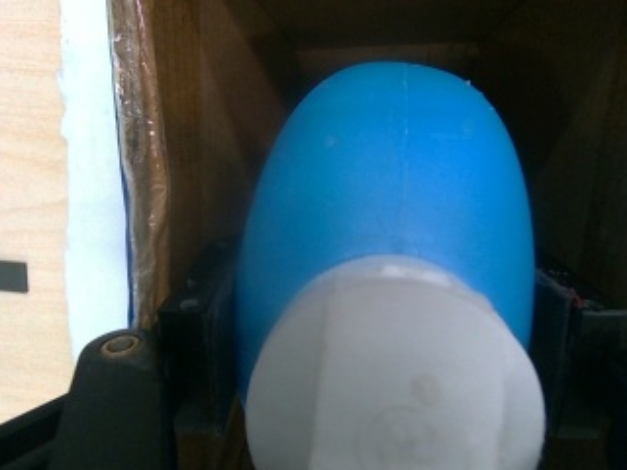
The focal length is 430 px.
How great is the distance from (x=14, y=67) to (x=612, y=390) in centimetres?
32.7

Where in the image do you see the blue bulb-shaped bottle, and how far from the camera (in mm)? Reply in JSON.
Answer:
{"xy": [385, 194], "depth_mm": 69}

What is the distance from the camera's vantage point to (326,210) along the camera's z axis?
0.070 m

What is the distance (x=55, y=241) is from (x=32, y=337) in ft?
0.237

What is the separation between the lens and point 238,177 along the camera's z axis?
0.375 feet

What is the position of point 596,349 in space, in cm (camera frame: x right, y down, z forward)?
(4.6, 1.9, 6.8)

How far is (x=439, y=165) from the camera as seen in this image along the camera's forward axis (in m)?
0.071

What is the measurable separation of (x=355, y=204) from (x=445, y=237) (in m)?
0.016

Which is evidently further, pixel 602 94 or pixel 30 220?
pixel 30 220

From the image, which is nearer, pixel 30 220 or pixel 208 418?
pixel 208 418

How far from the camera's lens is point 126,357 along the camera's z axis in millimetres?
63

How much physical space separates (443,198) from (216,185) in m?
0.062

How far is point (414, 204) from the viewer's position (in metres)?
0.069

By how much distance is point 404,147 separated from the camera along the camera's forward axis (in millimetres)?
72

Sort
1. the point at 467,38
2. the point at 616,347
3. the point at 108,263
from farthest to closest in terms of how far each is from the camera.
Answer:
the point at 108,263, the point at 467,38, the point at 616,347

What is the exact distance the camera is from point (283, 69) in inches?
7.24

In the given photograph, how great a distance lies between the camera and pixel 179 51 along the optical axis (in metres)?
0.087

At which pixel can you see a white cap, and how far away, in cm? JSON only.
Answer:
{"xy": [394, 376], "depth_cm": 5.2}

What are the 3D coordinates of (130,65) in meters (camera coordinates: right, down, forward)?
(-0.031, -0.029, 0.074)
